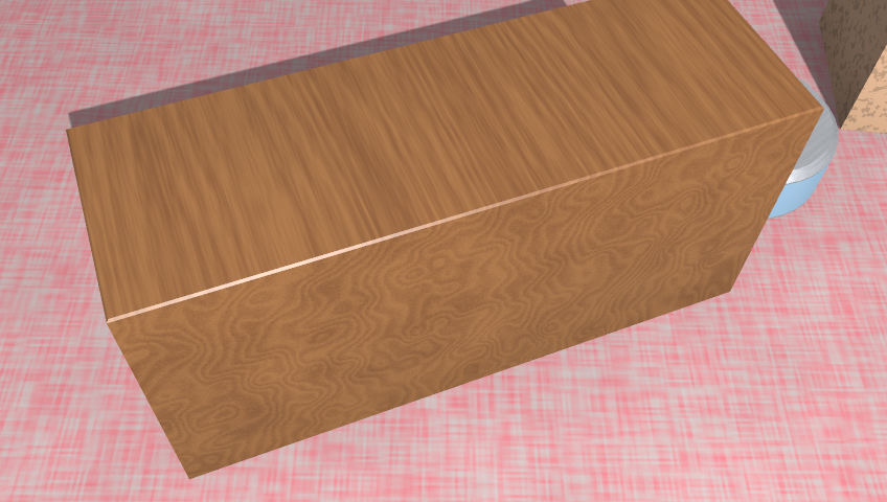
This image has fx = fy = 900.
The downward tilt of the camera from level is 54°.
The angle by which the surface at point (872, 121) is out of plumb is 0°.
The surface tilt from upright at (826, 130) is 90°.
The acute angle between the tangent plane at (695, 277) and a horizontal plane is 90°.
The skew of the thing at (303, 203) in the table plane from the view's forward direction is 66°.
